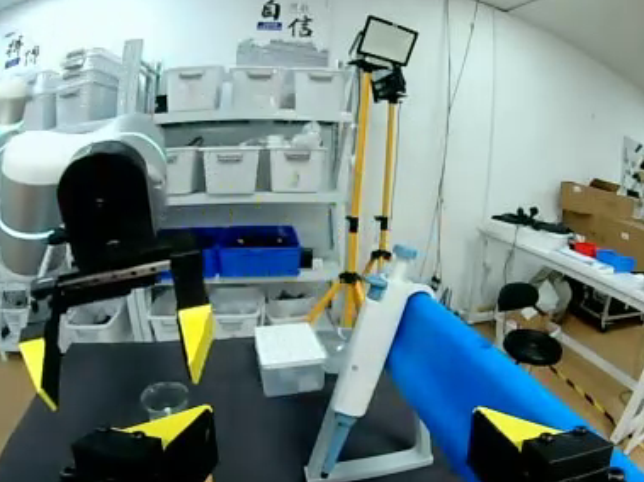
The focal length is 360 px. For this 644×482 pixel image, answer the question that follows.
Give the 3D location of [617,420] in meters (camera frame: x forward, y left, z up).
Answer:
(1.261, -1.606, -0.919)

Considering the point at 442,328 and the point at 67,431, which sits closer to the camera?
the point at 442,328

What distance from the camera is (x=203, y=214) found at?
226.0 centimetres

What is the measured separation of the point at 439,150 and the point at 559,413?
2564 mm

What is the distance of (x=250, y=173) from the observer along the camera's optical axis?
168.1 cm

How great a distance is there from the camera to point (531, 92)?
252.4 cm

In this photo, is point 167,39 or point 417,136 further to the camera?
point 417,136

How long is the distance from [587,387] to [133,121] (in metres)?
2.427

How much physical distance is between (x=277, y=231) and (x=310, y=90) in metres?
0.909

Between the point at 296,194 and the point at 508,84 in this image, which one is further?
the point at 508,84

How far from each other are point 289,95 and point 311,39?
0.671m

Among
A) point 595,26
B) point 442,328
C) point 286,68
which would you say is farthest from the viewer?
point 595,26

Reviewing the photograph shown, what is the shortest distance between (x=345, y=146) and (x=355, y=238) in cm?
62.2

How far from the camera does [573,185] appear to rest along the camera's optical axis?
2.461 meters

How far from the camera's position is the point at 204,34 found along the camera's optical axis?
78.35 inches

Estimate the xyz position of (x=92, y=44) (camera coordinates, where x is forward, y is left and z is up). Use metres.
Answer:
(1.823, 1.582, 1.404)

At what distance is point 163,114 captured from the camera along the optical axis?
157.3 cm

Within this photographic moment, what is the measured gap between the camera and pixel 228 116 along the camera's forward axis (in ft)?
5.401

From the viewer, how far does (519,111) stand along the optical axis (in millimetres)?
2537

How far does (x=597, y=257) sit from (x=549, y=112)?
1731 mm

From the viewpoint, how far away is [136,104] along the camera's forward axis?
1.561 m

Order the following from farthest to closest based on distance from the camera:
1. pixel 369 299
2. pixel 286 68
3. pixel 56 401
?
pixel 286 68 → pixel 369 299 → pixel 56 401

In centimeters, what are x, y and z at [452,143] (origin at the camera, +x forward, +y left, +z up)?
(248.4, -95.5, 74.9)
